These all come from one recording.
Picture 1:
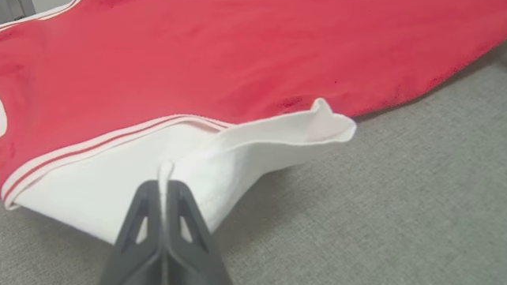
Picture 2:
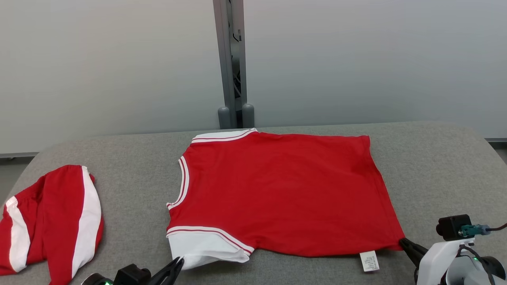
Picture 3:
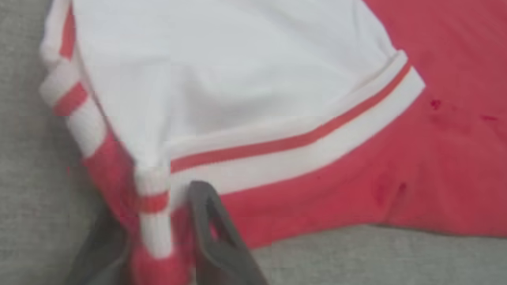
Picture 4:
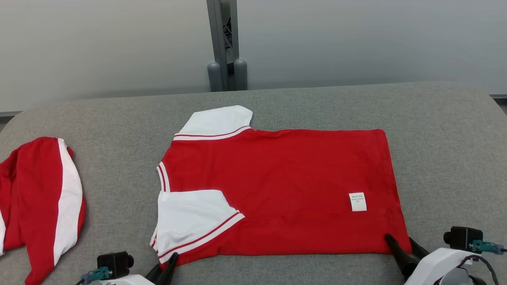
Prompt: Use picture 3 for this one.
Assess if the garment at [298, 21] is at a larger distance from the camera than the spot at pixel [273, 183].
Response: yes

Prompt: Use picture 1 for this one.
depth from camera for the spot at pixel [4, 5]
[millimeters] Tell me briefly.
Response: Roughly 570 mm.

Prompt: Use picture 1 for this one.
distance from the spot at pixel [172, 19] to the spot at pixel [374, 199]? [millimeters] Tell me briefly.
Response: Looks like 225 mm.

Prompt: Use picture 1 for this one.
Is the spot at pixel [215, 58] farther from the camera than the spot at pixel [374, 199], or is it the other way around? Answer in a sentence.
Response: My answer is the spot at pixel [215, 58].

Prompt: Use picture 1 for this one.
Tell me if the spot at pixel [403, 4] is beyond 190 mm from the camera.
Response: yes

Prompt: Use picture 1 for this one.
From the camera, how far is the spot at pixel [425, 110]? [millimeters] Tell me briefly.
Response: Maybe 266 mm.

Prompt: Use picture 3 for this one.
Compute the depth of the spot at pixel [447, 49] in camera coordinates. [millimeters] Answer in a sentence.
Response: Its depth is about 237 mm.

